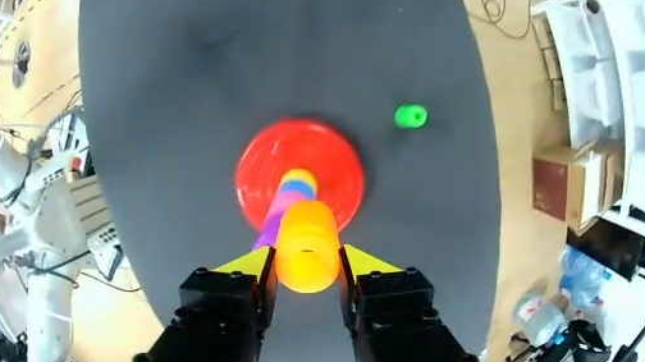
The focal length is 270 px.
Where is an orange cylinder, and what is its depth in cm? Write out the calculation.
Position in the image: (307, 248)
Endpoints: (275, 246), (339, 246)
Span in pixels = 339 − 275 = 64 px
Actual span ≈ 2.6 cm
Distance from the camera = focal length × actual span ÷ span in pixels = 270 × 2.6 ÷ 64 = 11.0 cm
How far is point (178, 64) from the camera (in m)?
0.349
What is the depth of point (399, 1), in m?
0.335
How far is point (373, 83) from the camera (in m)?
0.353
